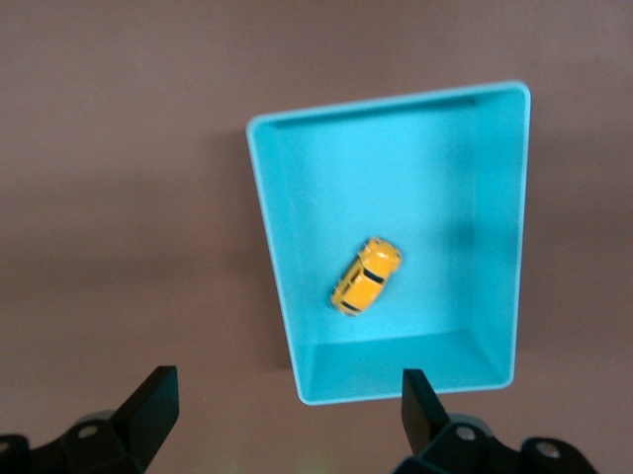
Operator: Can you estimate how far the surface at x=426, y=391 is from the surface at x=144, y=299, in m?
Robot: roughly 0.471 m
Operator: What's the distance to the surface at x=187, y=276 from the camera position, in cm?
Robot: roughly 49.8 cm
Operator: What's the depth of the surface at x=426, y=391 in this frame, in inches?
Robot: roughly 5.0 in
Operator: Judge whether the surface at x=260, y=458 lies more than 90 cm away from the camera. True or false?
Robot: false
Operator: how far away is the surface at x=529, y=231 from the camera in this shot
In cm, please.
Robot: roughly 46.9 cm
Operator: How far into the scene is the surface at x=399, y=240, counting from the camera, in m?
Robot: roughly 0.479 m
